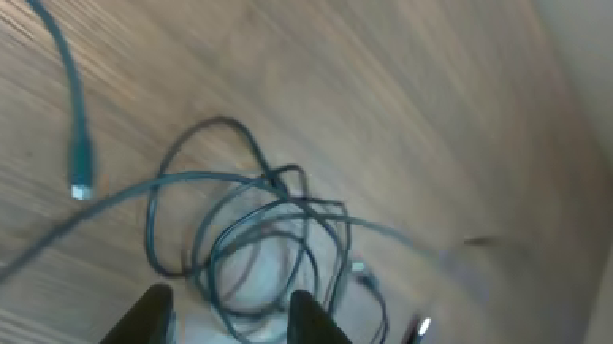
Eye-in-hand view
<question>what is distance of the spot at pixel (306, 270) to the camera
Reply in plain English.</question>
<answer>The camera is separated from the spot at pixel (306, 270) by 0.404 meters.</answer>
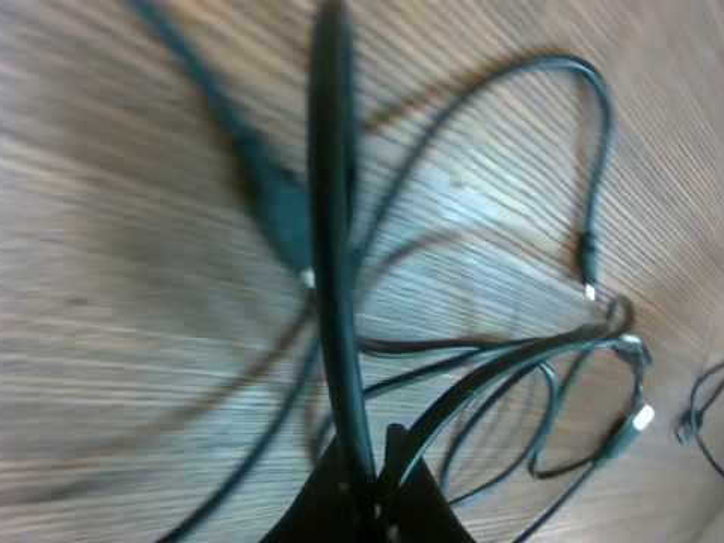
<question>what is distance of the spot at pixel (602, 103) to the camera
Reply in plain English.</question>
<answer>The camera is separated from the spot at pixel (602, 103) by 0.154 meters.</answer>
